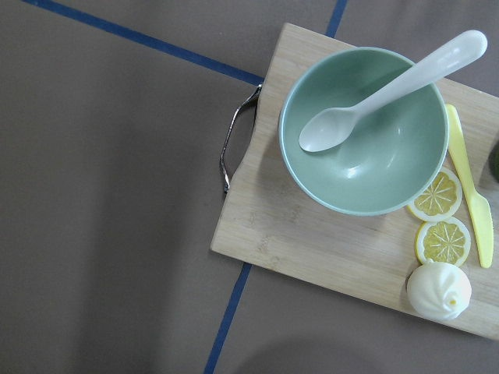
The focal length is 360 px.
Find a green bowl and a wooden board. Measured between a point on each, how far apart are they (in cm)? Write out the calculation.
Green bowl: pixel (371, 174), depth ≈ 33.7 cm
Wooden board: pixel (273, 227), depth ≈ 36.5 cm
Difference across the image ≈ 10.4 cm
Depth difference = 36.5 − 33.7 = 2.8 cm
Distance = √(difference across the image² + depth difference²) = √(10.4² + 2.8²) = 10.8 cm
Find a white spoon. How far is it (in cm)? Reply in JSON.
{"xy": [331, 126], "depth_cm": 32.6}
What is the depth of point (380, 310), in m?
0.382
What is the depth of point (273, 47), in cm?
36.5
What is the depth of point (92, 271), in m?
0.369
